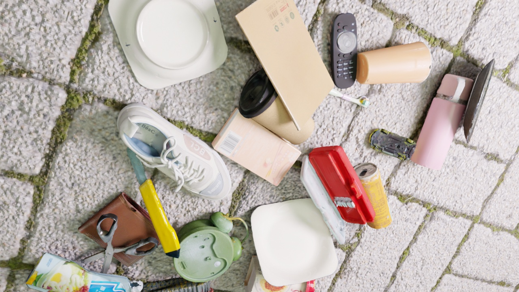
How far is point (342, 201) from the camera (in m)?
0.70
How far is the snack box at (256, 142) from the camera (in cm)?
70.2
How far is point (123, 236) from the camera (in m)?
0.66
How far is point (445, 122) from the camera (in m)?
0.75
